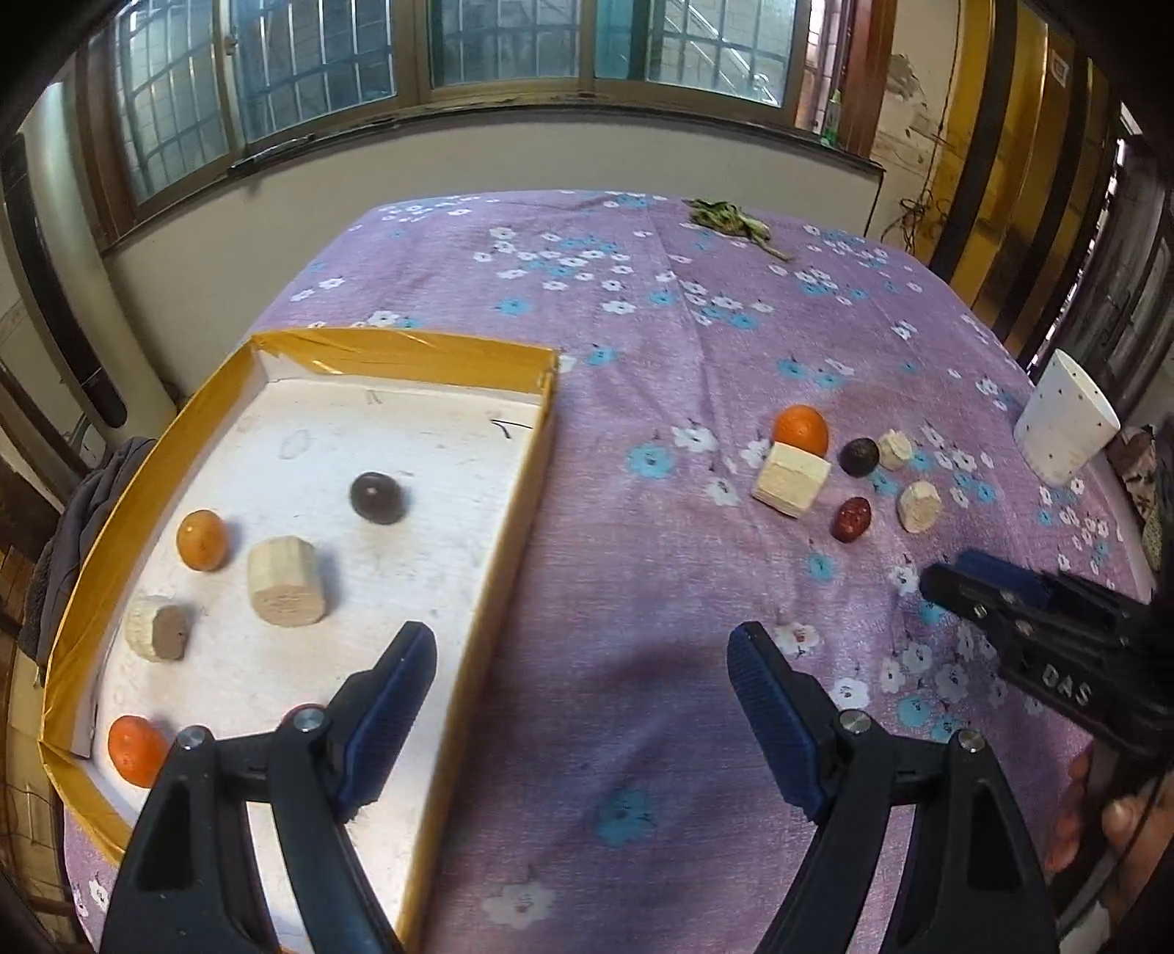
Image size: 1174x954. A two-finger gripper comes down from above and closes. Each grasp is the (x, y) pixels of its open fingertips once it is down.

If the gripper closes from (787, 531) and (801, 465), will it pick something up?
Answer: Yes

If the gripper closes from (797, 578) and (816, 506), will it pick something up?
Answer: No

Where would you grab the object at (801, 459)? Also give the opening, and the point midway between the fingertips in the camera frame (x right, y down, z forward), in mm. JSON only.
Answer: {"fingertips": [[722, 483], [843, 514]], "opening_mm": 71, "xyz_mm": [107, -3, 216]}

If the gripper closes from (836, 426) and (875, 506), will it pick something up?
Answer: Yes

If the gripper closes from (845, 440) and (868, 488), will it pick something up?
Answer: Yes

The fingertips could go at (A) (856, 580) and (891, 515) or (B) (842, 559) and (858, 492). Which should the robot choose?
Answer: B

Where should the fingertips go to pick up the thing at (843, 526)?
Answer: [[824, 556], [869, 494]]

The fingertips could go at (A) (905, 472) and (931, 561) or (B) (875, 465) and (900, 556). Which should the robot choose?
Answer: A

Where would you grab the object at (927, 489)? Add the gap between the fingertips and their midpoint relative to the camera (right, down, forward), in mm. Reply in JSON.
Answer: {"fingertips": [[889, 484], [938, 542]], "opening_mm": 48, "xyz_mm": [200, 4, 216]}

